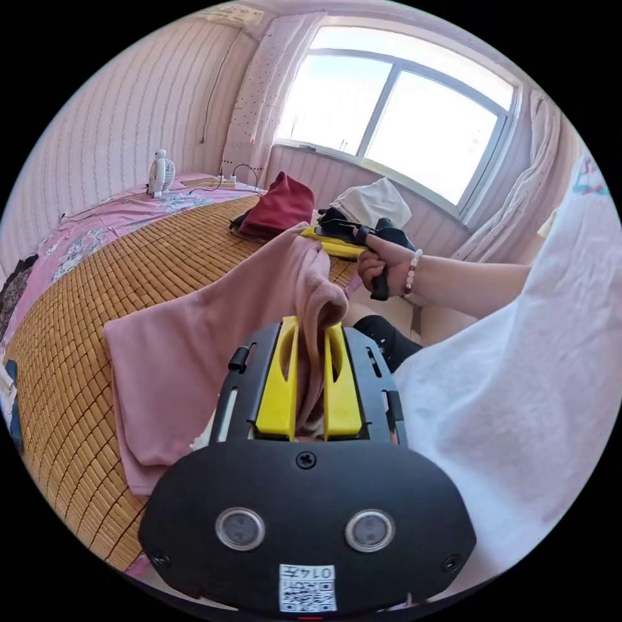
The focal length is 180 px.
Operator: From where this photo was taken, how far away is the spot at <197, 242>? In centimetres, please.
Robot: ~45.9cm.
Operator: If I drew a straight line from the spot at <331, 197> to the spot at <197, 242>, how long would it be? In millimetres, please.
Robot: ~1198mm.
